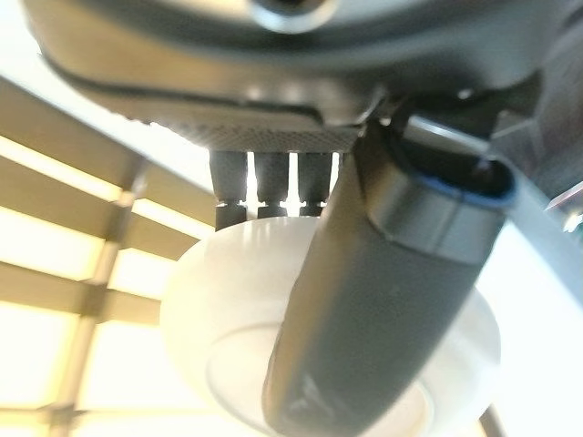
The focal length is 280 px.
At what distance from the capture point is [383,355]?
0.07 metres

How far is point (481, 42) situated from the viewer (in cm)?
4.8

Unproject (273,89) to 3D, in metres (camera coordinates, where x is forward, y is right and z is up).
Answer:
(0.058, -0.006, 0.030)

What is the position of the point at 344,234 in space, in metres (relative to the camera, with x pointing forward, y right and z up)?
(0.061, 0.009, -0.001)

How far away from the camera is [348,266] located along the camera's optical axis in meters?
0.06

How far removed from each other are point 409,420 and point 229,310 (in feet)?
0.30

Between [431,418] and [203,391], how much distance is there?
3.79 inches

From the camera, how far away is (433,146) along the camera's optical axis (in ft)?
0.19

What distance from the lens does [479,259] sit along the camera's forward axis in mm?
61

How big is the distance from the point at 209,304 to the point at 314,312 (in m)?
0.05

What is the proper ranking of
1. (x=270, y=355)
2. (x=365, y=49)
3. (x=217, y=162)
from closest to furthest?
1. (x=365, y=49)
2. (x=270, y=355)
3. (x=217, y=162)

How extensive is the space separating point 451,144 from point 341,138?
0.100 ft

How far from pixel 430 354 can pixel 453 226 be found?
39mm

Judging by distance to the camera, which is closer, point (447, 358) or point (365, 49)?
point (365, 49)

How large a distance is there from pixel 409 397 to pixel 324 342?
0.08 meters

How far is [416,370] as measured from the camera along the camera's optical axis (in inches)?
2.91

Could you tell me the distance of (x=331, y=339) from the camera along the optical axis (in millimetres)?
66

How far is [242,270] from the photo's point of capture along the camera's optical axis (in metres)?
0.10

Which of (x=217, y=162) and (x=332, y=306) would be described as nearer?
(x=332, y=306)

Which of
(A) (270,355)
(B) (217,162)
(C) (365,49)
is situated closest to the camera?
(C) (365,49)

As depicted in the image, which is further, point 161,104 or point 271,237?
point 271,237

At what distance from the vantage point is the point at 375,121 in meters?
0.06

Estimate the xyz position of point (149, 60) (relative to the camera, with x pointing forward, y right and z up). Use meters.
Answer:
(0.048, -0.027, 0.030)
